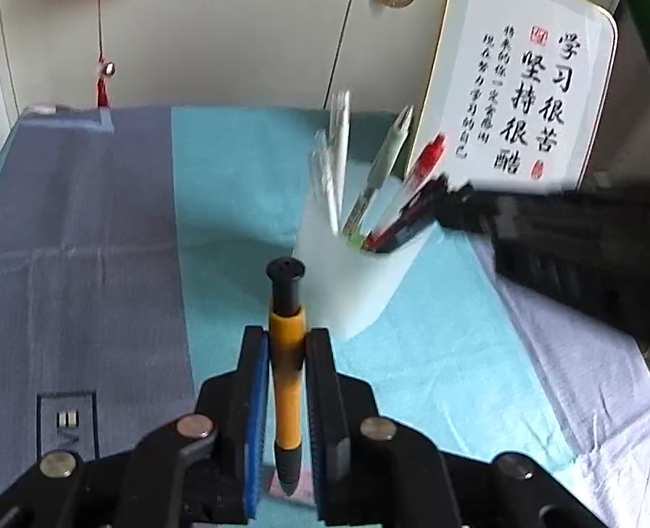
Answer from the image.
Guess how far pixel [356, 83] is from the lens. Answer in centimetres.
Its depth is about 68.8 centimetres.
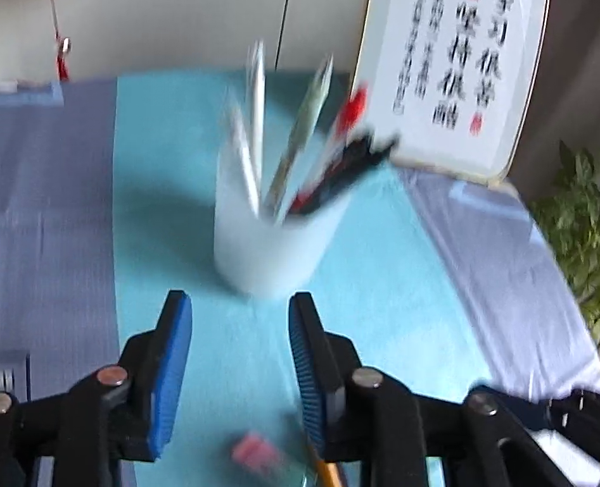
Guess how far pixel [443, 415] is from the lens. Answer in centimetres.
Its depth is about 7.3 centimetres.
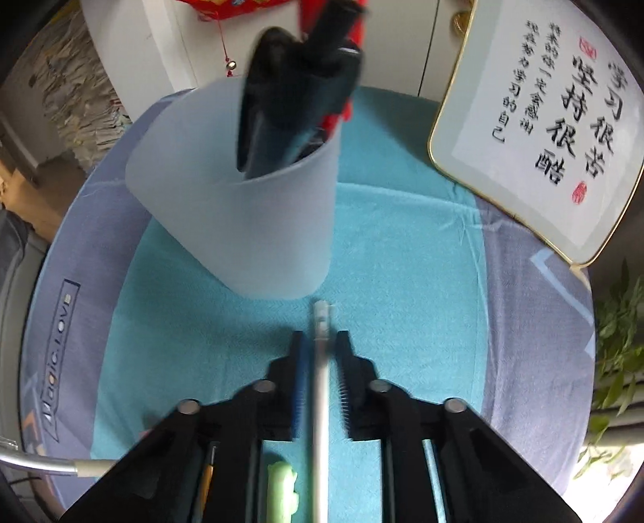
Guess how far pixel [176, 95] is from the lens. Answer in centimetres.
Its depth is about 25.2 centimetres.
